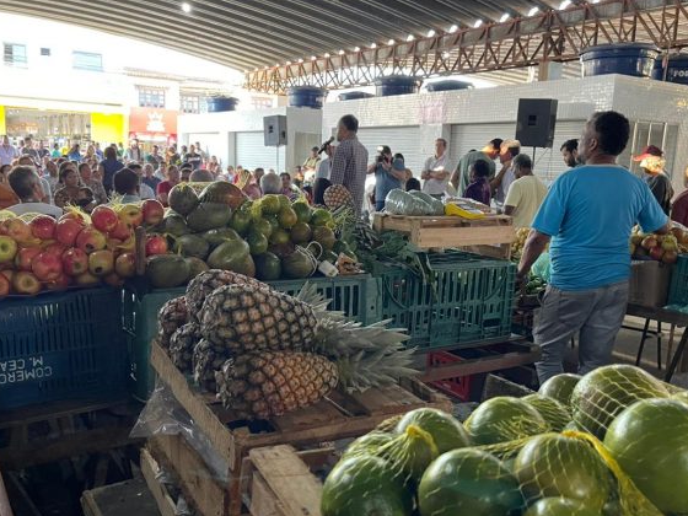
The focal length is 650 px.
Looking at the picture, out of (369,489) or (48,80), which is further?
(48,80)

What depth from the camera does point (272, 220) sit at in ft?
12.5

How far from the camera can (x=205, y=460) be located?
7.32 feet

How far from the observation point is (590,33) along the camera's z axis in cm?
1563

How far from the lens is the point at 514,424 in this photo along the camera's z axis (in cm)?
135

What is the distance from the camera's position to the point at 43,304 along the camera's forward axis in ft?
9.88

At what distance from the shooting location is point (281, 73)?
23.1 m

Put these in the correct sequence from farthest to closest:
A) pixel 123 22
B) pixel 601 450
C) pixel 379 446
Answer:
pixel 123 22
pixel 379 446
pixel 601 450

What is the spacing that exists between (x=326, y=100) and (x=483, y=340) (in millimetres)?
16555

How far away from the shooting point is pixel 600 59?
10540 millimetres

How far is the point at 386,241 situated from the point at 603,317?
53.5 inches

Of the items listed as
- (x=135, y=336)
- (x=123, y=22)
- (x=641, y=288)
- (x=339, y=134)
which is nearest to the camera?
(x=135, y=336)

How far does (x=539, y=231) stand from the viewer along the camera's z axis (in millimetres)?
3727

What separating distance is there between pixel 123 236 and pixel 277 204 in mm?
896

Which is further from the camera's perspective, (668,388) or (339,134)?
(339,134)

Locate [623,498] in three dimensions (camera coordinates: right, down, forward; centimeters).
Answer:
(47, 40, 110)

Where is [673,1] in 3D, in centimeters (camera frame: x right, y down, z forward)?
(576, -447, 1157)

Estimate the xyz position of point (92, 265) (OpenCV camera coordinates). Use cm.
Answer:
(-122, 4, 317)

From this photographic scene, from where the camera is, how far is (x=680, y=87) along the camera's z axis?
11.1 m

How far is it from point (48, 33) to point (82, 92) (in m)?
3.25

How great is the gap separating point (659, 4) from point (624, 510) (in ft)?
42.4

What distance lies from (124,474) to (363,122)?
12994 mm

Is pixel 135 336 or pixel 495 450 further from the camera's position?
pixel 135 336
